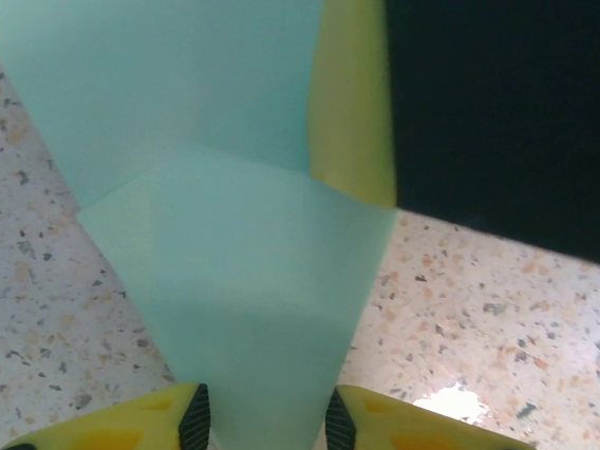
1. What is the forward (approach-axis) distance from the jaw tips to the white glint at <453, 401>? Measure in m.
0.012 m
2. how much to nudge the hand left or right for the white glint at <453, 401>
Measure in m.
right by 0.049 m
